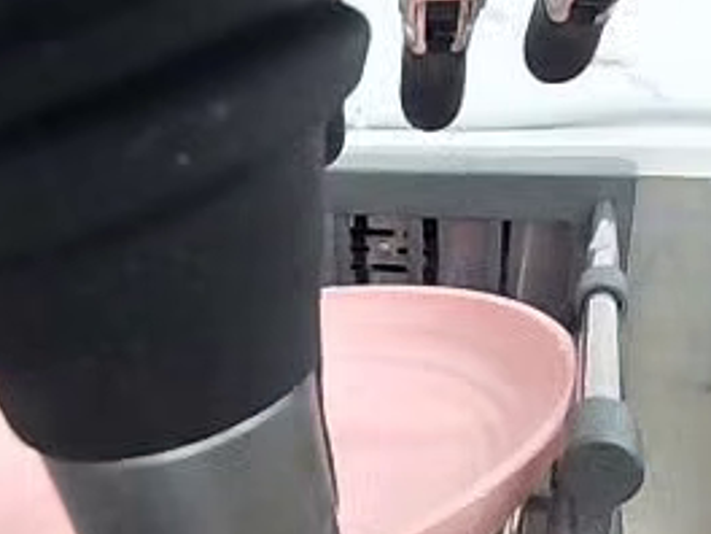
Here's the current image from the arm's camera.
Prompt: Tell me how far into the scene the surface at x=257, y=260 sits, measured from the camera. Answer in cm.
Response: 6cm

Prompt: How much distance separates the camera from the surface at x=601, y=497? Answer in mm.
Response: 126mm

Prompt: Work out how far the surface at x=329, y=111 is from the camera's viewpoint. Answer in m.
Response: 0.06m

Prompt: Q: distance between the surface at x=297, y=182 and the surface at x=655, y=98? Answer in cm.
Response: 40cm

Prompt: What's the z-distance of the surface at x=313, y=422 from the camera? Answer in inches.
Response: 3in

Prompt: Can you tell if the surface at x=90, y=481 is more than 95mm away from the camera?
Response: no

